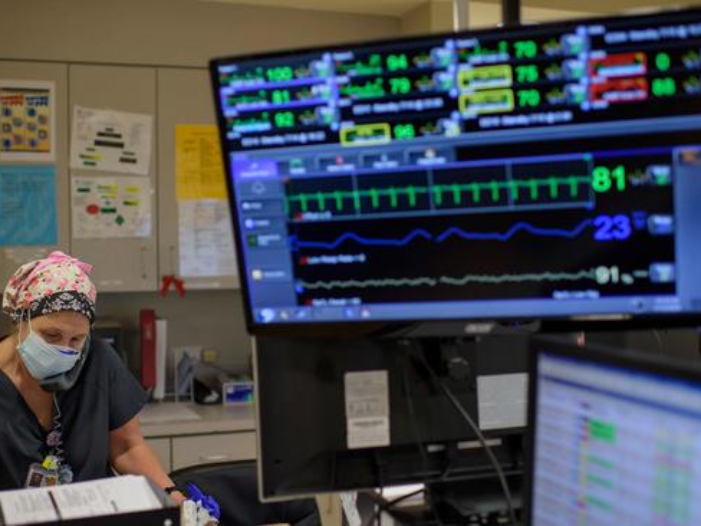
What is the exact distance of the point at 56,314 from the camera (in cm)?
216

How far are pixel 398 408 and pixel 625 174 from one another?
0.48 m

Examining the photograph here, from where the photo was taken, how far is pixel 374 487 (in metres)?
1.34

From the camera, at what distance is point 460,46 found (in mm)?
1172

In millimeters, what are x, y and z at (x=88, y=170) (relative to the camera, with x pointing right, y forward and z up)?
(-1174, 3888, 415)

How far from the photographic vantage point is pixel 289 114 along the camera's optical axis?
3.99 ft

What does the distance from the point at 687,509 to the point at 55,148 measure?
345 centimetres

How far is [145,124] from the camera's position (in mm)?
3966

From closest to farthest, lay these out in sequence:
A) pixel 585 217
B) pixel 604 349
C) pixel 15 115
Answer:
pixel 604 349, pixel 585 217, pixel 15 115

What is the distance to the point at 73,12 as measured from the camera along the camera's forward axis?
388 cm

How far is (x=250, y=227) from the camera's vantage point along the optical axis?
4.13 feet

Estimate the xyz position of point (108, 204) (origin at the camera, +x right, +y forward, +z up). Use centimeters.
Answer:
(-109, 390, 26)

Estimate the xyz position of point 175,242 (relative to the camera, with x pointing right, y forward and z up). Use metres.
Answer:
(-0.81, 4.03, 0.10)

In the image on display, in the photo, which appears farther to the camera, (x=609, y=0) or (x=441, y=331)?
(x=609, y=0)

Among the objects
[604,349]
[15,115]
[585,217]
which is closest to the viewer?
[604,349]

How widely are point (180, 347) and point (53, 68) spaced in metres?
1.43

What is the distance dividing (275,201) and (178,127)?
9.50 ft

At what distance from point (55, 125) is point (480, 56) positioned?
3.06 metres

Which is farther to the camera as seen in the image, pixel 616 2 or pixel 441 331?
pixel 616 2

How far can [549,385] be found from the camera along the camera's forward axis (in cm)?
109

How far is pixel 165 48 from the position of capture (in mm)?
4012

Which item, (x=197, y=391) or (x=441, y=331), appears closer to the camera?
(x=441, y=331)

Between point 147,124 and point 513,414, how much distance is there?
2.99 metres
